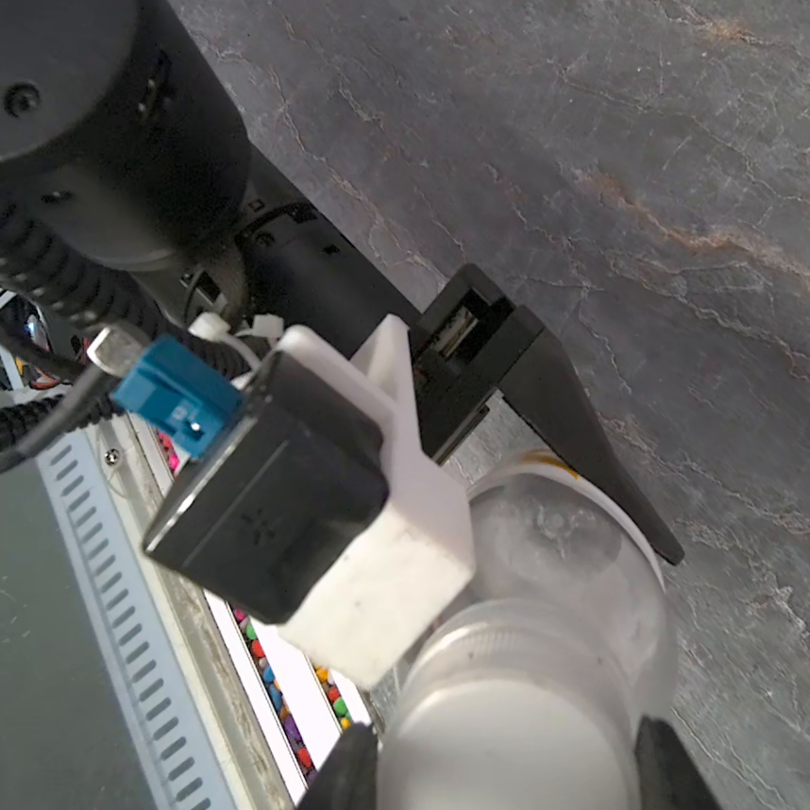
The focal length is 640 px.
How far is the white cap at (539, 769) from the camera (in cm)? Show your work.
True span ≈ 3.5 cm
Opposite edges: (379, 783), (634, 762)
Apparent span = √((634 - 379)² + (783 - 762)²) = 256 px
Distance = focal length × true span / apparent span = 640 × 3.5 / 256 = 8.8 cm
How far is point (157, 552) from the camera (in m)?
0.09
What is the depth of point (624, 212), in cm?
33.7
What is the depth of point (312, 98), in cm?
40.3
